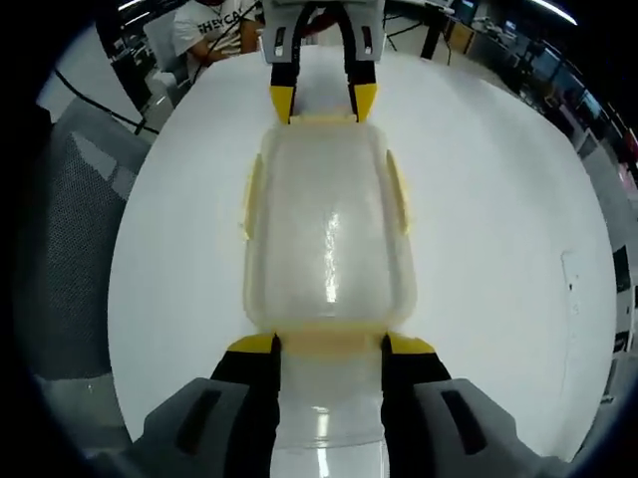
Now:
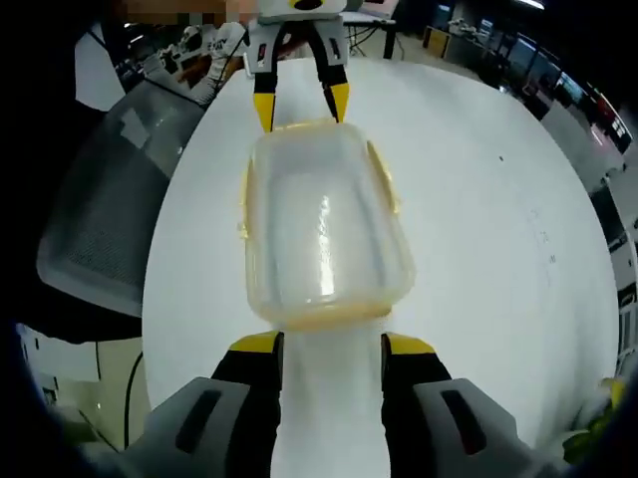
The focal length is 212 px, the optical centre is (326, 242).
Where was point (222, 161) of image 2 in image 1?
[158, 311]
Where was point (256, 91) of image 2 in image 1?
moved
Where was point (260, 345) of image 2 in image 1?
on the gripper
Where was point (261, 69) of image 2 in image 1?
moved
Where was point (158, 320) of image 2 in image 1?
out of view
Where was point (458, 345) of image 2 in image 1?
out of view
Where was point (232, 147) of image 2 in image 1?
[169, 279]
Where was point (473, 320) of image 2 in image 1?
out of view
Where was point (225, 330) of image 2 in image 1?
out of view
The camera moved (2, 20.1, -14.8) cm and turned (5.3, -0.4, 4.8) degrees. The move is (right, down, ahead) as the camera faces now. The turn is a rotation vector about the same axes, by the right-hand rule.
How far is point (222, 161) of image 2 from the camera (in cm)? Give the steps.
Same point in image 1: (158, 311)
Lens distortion: too large to triangulate
Depth by eye ≈ 27.1 cm
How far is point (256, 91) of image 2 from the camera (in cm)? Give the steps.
Same point in image 1: it moved, so can't triangulate
Depth by eye ≈ 15.2 cm
